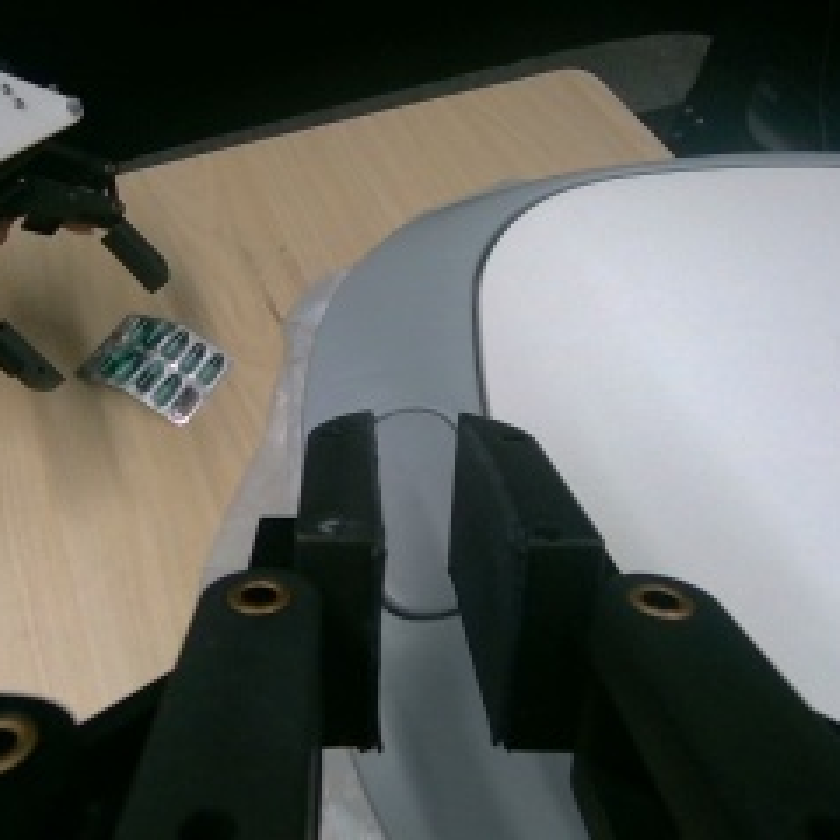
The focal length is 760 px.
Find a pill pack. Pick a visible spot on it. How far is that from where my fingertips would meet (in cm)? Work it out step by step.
Where the fingertips would meet: at (397, 478), depth ~ 11.2 cm
Pill pack: at (152, 358), depth ~ 45.6 cm
Ahead = object depth - fingertip depth = 45.6 - 11.2 = 34.4 cm
Right of the fingertips ~ -11.9 cm
Down from the fingertips ~ -4.7 cm
Straight-line distance = sqrt(ahead**2 + right**2 + down**2) = sqrt(34.4**2 + (-11.9)**2 + (-4.7)**2) = 36.7 cm
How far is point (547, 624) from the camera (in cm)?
7.4
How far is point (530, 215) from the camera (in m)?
0.177
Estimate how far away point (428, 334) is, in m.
0.160
